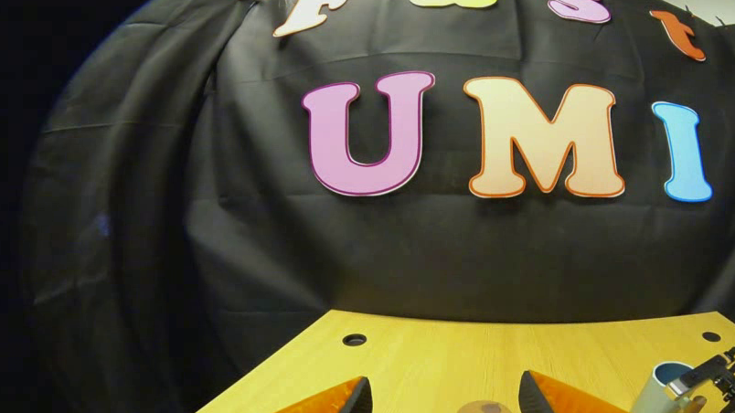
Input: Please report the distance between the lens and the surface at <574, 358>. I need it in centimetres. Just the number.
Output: 36.0
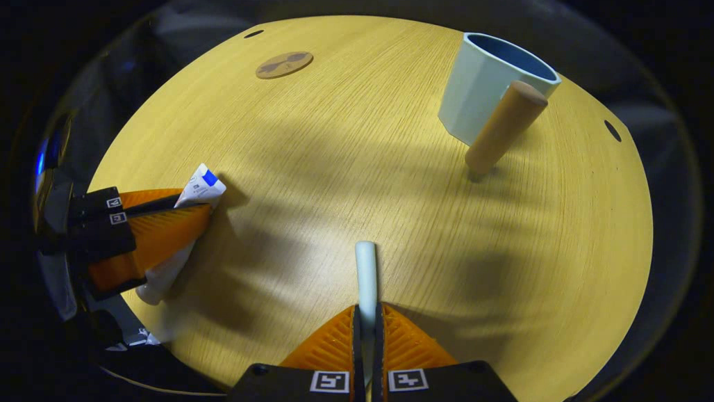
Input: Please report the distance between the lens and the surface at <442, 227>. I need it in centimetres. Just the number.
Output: 15.0
